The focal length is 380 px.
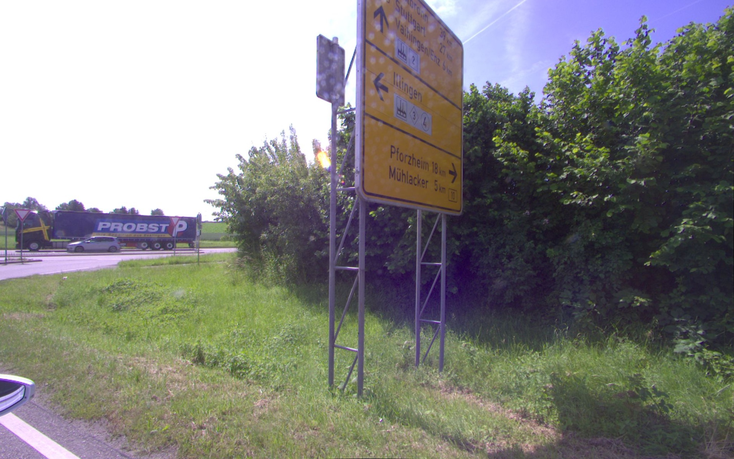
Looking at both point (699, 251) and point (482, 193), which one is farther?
point (482, 193)

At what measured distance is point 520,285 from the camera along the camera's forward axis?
6.88 meters

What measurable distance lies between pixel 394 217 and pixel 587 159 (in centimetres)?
362

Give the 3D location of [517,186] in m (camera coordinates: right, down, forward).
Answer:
(3.34, -1.08, 8.36)

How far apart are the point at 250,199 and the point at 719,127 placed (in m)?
12.4

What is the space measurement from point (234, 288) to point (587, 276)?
9.32 meters

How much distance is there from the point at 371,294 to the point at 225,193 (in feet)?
26.7

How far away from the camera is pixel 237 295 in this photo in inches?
396

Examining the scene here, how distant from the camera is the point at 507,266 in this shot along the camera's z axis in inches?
298

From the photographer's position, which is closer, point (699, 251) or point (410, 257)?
point (699, 251)

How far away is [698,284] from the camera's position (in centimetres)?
619

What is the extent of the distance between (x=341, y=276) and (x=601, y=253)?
668 cm

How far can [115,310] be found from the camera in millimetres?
9578

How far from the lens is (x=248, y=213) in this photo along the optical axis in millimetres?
14210

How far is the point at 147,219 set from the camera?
43483 millimetres

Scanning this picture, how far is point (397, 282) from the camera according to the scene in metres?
9.64

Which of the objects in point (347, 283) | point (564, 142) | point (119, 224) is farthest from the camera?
point (119, 224)

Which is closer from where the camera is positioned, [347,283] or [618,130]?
[618,130]

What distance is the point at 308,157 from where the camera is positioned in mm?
10875

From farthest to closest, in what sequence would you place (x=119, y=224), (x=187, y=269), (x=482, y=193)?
(x=119, y=224) > (x=187, y=269) > (x=482, y=193)

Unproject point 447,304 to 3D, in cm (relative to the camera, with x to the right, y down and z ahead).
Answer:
(171, 139, 801)

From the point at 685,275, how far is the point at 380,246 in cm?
568

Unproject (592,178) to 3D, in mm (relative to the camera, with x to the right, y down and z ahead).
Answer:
(3713, -918, 6183)
